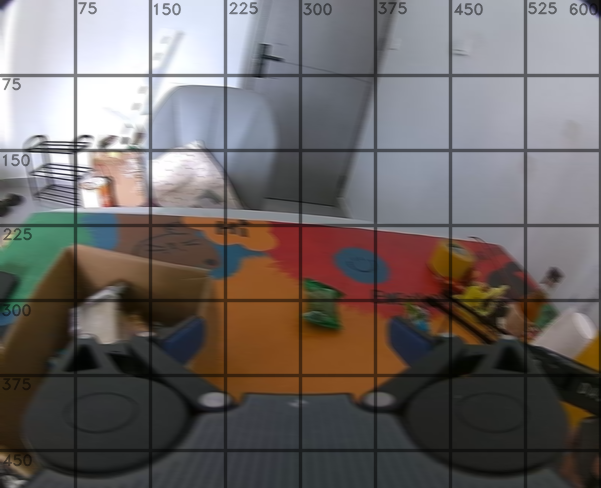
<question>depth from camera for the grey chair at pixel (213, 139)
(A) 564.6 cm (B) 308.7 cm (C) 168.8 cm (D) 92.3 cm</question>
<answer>(D)</answer>
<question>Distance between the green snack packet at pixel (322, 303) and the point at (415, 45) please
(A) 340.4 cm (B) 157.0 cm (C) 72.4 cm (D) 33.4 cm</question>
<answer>(B)</answer>
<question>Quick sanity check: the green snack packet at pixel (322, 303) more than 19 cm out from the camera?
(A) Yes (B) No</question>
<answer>(A)</answer>
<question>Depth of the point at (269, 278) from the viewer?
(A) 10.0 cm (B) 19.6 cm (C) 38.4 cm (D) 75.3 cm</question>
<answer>(C)</answer>
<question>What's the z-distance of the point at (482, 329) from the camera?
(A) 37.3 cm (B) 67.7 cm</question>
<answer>(A)</answer>
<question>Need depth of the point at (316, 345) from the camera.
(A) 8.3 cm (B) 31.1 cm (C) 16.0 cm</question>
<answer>(B)</answer>
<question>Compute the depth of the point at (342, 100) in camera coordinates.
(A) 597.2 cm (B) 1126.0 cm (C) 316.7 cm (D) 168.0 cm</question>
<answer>(D)</answer>
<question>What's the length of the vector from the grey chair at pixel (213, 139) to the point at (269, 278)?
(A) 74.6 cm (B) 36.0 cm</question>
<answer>(A)</answer>
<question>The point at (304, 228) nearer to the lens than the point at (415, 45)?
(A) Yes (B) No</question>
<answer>(A)</answer>
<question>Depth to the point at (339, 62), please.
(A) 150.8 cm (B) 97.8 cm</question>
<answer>(A)</answer>
